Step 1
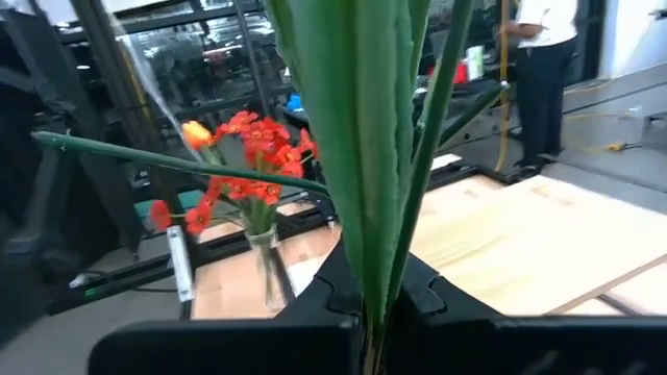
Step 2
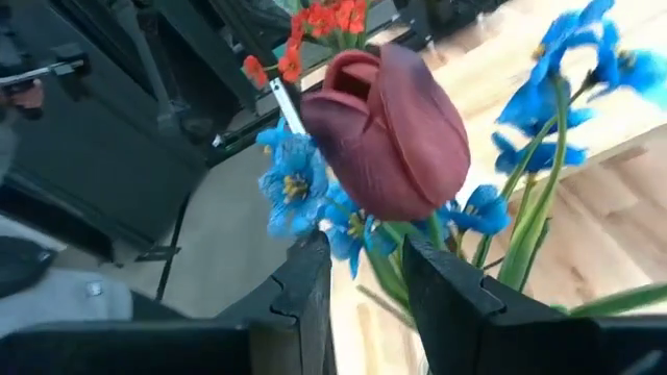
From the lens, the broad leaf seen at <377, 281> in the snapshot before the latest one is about 0.07 m away.
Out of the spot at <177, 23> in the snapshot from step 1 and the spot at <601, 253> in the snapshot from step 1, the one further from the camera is the spot at <177, 23> in the snapshot from step 1.
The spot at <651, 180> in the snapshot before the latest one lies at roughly 2.24 m from the camera.
